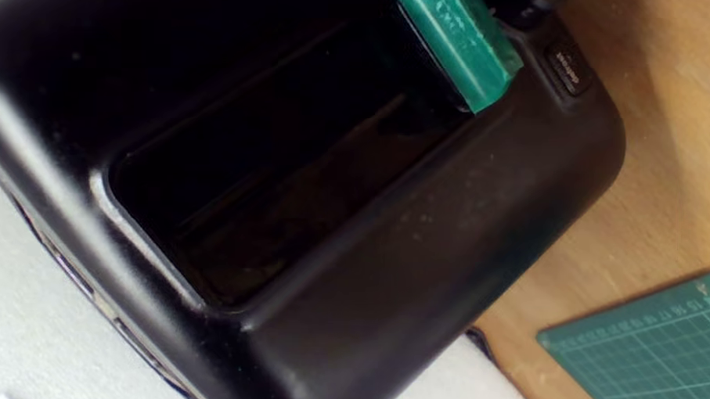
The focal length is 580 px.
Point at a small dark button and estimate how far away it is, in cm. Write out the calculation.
Location: (564, 56)
Endpoints: (554, 42), (584, 90)
Size in the image = √((584 − 554)² + (90 − 42)²) = 57 px
Real size ≈ 2.1 cm
Distance from the camera = focal length × real size / size in the image = 580 × 2.1 / 57 = 21.4 cm
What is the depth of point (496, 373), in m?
0.46
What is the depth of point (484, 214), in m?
0.21
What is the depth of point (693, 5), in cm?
20.3
